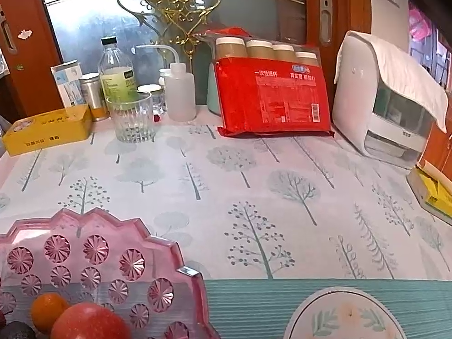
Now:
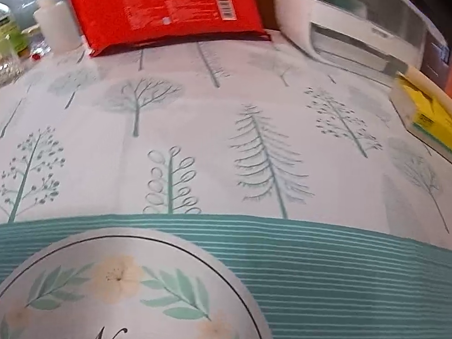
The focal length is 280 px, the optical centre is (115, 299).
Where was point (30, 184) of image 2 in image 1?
[268, 250]
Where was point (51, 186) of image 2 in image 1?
[286, 254]
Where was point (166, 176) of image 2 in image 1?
[344, 255]
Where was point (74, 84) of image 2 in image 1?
[233, 162]
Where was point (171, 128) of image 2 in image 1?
[330, 221]
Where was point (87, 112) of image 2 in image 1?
[269, 196]
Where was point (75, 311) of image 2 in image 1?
[340, 334]
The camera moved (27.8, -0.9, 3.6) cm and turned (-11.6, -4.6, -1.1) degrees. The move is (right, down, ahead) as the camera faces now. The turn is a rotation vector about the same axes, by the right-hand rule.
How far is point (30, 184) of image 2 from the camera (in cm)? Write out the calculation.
In image 1: (268, 250)
Lens distortion: too large to triangulate
Estimated depth ≈ 22.3 cm
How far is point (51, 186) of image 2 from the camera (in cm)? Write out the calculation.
In image 1: (286, 254)
Lens distortion: too large to triangulate
Estimated depth ≈ 21.5 cm
